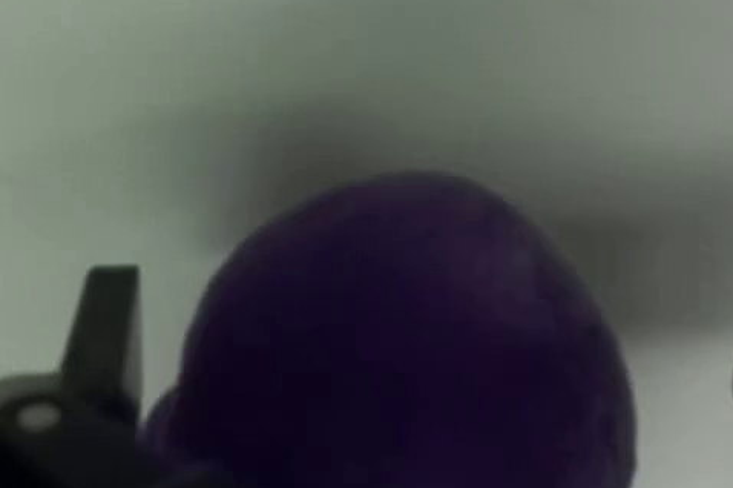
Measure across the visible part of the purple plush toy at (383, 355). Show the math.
Actual size ≈ 6.1 cm
Edge pixels: (218, 273), (631, 479)
Size in pixels = √((631 − 218)² + (479 − 273)²) = 462 px
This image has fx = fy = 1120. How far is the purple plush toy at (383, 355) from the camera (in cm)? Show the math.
Distance from the camera = focal length × actual size / size in pixels = 1120 × 6.1 / 462 = 14.8 cm
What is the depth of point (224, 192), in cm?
19.1
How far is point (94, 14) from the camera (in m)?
0.189
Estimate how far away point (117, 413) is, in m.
0.128
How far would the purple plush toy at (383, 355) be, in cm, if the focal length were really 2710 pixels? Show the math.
Distance from the camera = focal length × actual size / size in pixels = 2710 × 6.1 / 462 = 35.8 cm
